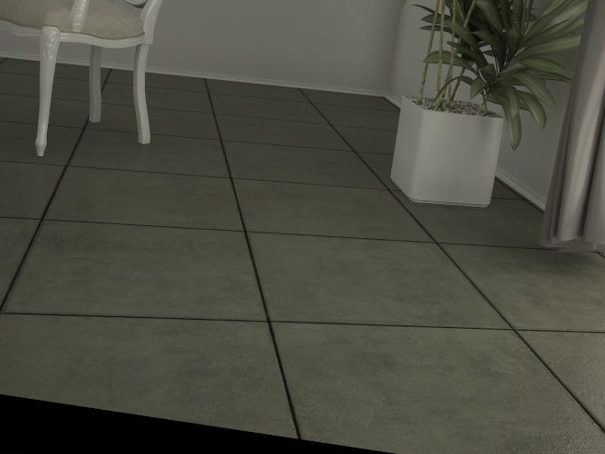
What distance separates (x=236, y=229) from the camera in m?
2.52

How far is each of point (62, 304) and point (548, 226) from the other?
1.42 metres

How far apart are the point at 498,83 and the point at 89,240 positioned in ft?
5.09

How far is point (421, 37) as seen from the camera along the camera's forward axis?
4842 mm

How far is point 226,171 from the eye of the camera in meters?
3.14

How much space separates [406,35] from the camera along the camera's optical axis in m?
5.16

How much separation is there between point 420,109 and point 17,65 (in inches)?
111

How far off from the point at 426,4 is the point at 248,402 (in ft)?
12.1

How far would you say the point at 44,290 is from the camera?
77.0 inches

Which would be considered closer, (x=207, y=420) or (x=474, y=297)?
(x=207, y=420)

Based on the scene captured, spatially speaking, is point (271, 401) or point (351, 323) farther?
point (351, 323)

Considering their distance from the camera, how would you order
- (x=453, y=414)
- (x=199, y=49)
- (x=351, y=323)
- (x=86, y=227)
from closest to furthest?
(x=453, y=414), (x=351, y=323), (x=86, y=227), (x=199, y=49)

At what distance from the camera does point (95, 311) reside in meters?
1.89

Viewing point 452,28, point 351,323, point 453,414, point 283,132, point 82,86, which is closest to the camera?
point 453,414

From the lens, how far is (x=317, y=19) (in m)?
5.26

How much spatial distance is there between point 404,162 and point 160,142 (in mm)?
1042

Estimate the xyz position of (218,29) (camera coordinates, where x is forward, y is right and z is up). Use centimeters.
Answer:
(518, -55, 127)

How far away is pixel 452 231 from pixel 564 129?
1.84 feet

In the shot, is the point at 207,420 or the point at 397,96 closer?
the point at 207,420

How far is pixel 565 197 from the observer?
2.38 m

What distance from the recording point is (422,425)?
159 cm

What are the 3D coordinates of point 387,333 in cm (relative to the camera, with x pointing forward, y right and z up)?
(195, 20, -25)

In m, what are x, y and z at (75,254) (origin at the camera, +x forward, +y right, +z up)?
(2.19, -0.59, -0.07)
